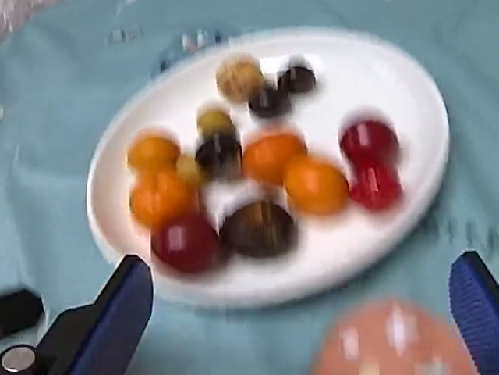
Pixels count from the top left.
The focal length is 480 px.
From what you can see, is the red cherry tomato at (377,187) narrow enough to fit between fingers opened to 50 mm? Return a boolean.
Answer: true
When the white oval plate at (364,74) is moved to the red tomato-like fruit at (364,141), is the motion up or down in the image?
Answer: down
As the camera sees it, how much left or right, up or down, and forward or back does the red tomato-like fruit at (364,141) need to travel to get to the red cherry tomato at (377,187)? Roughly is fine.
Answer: 4 mm right, 25 mm down, 26 mm back
